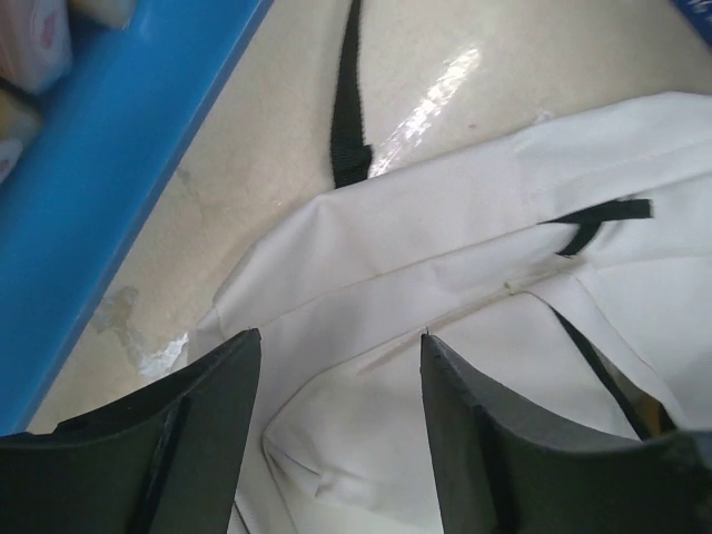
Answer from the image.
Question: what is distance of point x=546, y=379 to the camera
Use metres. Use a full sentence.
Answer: The estimated depth of point x=546, y=379 from the camera is 0.210 metres.

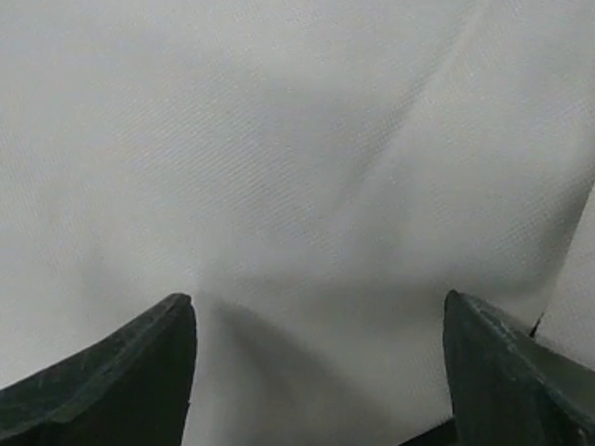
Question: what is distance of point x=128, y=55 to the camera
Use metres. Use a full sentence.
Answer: The estimated depth of point x=128, y=55 from the camera is 0.167 metres.

